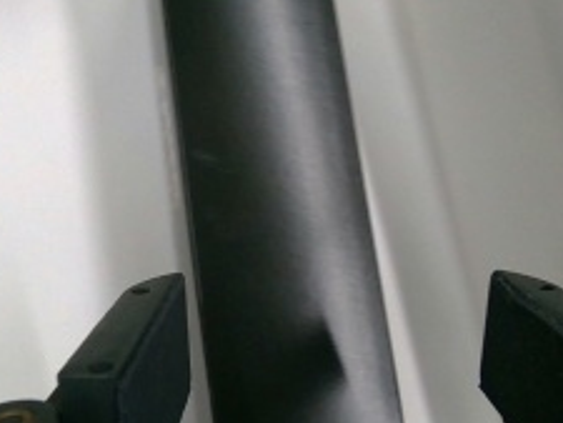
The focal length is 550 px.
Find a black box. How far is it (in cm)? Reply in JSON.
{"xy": [289, 224], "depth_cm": 13.8}
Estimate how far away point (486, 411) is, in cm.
21.0
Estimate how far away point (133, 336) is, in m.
0.077
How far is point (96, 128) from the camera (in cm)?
18.6
